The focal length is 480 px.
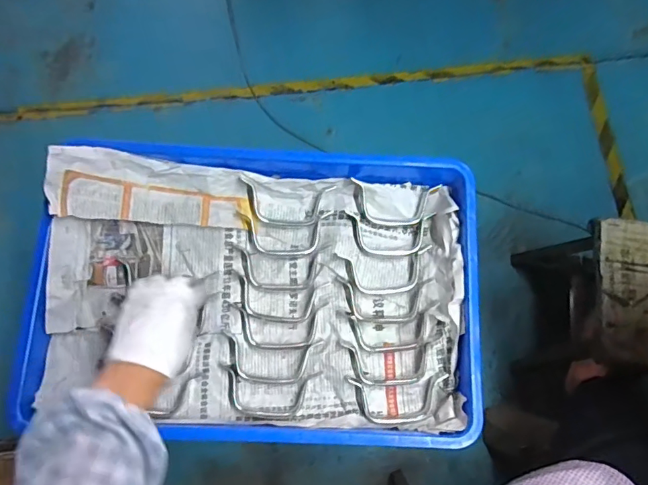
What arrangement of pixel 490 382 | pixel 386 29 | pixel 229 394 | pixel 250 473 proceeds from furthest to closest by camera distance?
pixel 386 29, pixel 490 382, pixel 250 473, pixel 229 394

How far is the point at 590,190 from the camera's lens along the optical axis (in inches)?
53.16

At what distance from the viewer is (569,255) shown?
119.6 cm

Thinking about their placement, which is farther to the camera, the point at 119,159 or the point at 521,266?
the point at 521,266

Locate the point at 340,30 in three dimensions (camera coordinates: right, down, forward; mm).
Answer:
(51, -627, 1471)

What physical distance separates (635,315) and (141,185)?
86.6 centimetres

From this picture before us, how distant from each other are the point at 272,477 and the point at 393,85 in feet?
3.644

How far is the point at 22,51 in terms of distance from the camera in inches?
59.17

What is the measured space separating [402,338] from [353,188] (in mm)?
210

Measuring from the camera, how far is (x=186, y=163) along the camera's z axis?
0.622 meters

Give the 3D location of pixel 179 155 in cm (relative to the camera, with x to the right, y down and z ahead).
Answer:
(-18.1, -10.9, 62.1)

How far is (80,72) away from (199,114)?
0.397 metres

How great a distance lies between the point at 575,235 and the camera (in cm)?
130.6

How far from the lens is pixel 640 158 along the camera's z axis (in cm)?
146.1

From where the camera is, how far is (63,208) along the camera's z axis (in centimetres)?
57.8

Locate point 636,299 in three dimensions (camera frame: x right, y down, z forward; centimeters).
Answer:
(57.8, 10.7, 85.9)

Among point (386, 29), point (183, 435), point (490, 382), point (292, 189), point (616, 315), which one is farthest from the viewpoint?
point (386, 29)

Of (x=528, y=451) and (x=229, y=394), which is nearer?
(x=229, y=394)

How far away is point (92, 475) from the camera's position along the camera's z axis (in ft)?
1.216

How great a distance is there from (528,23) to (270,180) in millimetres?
1281

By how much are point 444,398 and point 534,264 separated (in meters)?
0.795

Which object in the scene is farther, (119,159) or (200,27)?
(200,27)

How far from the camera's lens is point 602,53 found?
151.2 cm
